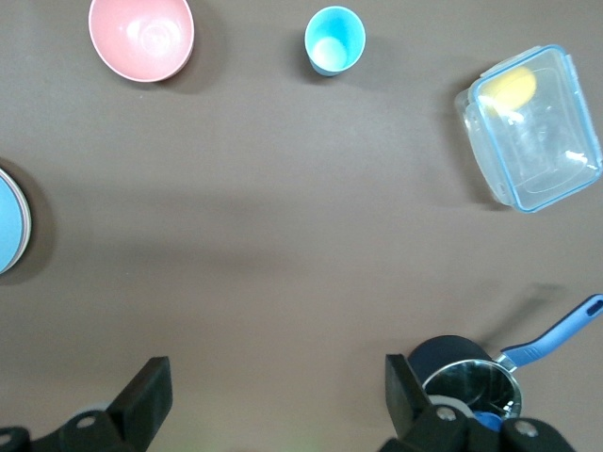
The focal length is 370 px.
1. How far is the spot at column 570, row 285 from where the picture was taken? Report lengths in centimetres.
61.2
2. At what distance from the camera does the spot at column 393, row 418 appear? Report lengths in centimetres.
13.6
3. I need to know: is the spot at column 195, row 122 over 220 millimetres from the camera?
yes
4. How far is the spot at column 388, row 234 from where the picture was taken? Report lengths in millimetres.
590
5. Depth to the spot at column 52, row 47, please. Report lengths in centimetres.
52.7
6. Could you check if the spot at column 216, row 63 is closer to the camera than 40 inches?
yes
